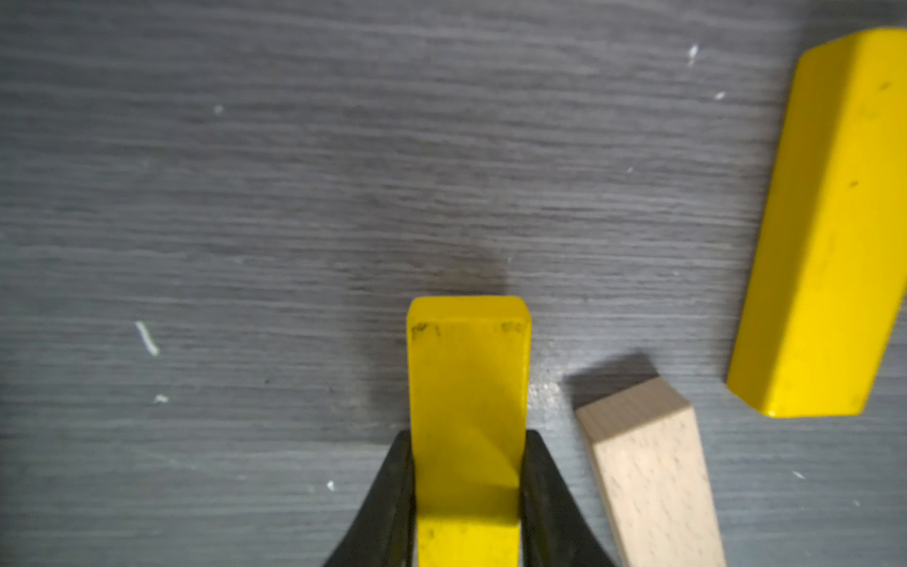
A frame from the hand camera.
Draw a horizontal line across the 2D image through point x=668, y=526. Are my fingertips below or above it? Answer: The fingertips appear above point x=668, y=526 in the 2D image.
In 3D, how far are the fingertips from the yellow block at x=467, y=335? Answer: Distance is 44 millimetres.
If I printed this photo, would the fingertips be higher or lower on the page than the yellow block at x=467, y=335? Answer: In the photo, the fingertips appear lower than the yellow block at x=467, y=335.
